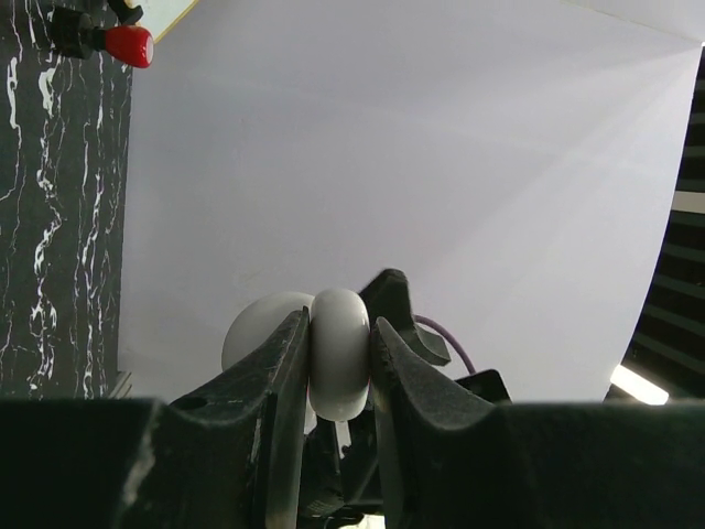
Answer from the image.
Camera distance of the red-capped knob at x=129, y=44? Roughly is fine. 39 centimetres.
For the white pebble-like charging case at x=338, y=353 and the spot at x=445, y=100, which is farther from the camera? The spot at x=445, y=100.
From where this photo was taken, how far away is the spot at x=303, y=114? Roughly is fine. 68 centimetres.
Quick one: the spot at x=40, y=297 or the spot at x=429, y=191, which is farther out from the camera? The spot at x=429, y=191.
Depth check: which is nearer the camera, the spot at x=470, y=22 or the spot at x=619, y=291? The spot at x=470, y=22.
